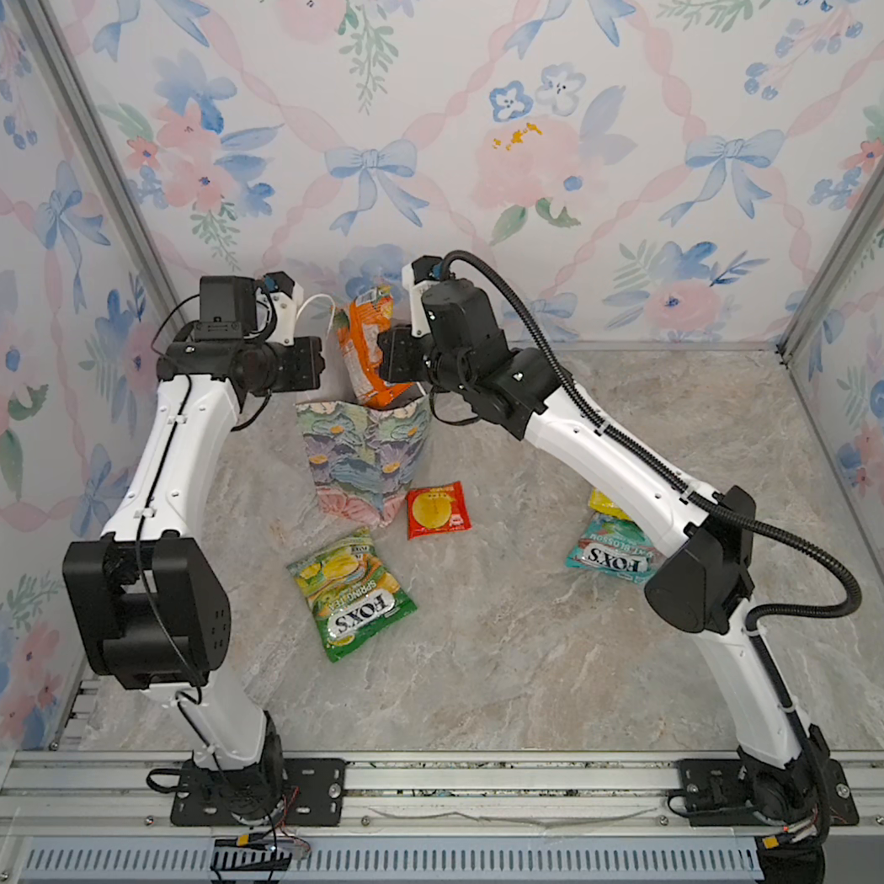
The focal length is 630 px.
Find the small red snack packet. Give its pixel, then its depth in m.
(434, 511), 0.989 m
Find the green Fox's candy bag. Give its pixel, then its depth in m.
(354, 598), 0.882 m
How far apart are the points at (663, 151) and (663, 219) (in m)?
0.124
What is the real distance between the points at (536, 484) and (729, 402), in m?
0.409
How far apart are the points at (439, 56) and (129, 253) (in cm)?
60.3
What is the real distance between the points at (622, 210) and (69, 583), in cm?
93.8
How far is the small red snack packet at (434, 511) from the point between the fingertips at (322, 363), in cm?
29.5
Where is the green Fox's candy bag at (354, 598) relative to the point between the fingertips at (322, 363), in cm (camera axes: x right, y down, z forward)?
4.4, 32.9, 0.9
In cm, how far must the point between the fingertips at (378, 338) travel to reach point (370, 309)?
3.9
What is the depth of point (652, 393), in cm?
115.9
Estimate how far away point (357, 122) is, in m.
0.936
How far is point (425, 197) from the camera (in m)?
1.029
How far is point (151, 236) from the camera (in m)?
1.070
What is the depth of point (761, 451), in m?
1.079
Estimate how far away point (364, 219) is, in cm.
105.7
